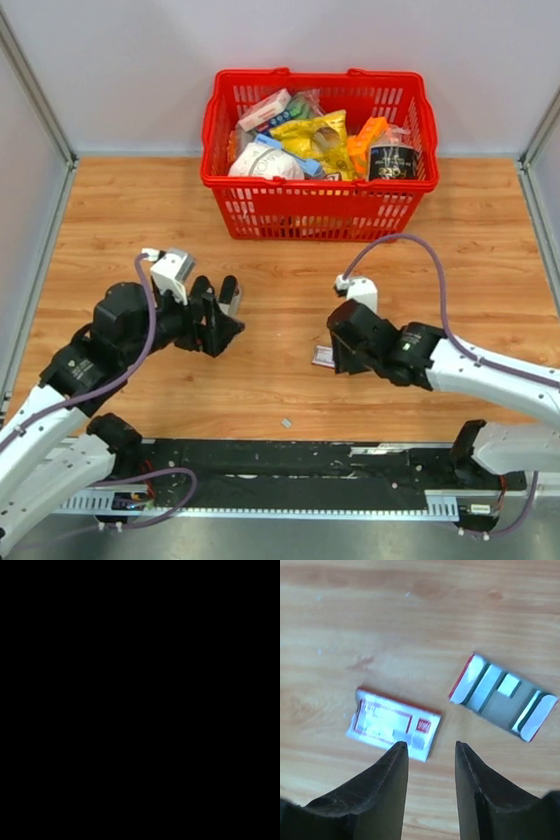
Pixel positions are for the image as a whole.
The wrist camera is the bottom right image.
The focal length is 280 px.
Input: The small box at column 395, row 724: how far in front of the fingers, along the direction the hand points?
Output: Approx. 0.052 meters.
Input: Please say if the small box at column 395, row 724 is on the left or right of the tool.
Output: Left.
